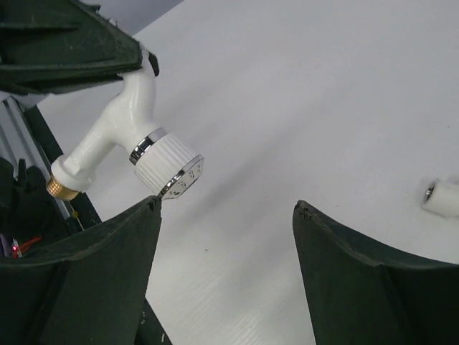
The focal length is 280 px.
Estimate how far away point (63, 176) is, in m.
0.176
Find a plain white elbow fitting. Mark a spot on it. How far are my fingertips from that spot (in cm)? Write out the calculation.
Where the fingertips would meet: pixel (225, 206), depth ≈ 14.9 cm
Plain white elbow fitting: pixel (440, 201), depth ≈ 29.8 cm
Ahead = object depth − fingertip depth = 29.8 − 14.9 = 14.9 cm
Right of the fingertips ≈ 22.8 cm
Down from the fingertips ≈ 1.4 cm
Straight-line distance = √(ahead² + right² + down²) = √(14.9² + 22.8² + 1.4²) = 27.3 cm
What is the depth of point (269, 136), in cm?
41.0
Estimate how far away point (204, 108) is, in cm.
45.5
